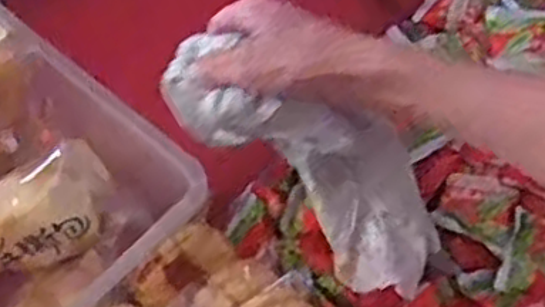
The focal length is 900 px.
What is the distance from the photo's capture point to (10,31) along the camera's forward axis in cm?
63.4

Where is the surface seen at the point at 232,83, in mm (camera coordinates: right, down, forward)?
(-24, -42, 548)

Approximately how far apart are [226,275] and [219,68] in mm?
136

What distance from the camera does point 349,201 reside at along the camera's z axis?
59.0 centimetres

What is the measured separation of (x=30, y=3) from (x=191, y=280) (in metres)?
0.440

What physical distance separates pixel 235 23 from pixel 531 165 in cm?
21.0

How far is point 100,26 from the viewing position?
3.112ft

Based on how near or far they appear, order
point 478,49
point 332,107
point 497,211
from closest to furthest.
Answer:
point 332,107 < point 497,211 < point 478,49

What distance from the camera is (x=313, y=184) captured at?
590mm

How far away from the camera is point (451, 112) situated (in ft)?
1.597

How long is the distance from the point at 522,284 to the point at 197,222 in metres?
0.220

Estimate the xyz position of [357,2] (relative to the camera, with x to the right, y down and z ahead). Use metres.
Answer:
(0.082, -0.148, 0.920)

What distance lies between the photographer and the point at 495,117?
0.468 m

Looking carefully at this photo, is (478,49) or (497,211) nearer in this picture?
(497,211)

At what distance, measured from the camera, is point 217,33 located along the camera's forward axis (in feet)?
1.954

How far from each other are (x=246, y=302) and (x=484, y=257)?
0.168 metres

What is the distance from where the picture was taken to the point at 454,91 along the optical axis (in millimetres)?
479

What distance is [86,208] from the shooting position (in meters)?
0.627

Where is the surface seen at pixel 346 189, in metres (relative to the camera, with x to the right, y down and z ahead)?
(0.047, 0.024, 0.589)

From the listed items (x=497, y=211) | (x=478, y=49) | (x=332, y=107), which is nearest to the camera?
(x=332, y=107)

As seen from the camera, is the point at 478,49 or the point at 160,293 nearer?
the point at 160,293

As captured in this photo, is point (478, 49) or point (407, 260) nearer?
point (407, 260)
